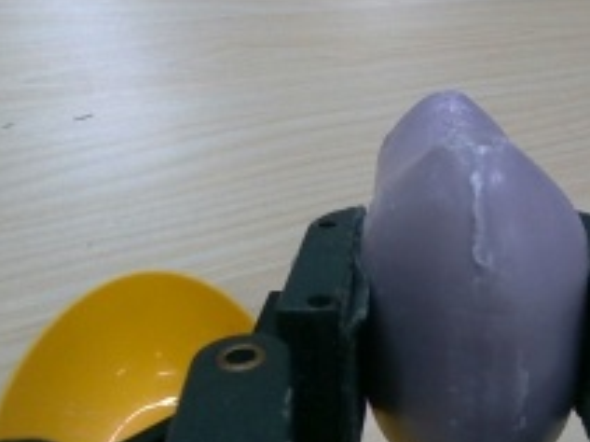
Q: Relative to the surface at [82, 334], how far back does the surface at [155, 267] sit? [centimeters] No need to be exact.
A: 8 cm, approximately.
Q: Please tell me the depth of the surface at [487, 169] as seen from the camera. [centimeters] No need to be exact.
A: 7 cm, roughly.
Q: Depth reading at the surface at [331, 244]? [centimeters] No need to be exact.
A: The camera is 9 cm from the surface at [331, 244].
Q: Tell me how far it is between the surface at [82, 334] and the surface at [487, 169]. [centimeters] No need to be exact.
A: About 14 cm apart.
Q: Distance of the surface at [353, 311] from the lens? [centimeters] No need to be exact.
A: It's about 8 cm away.
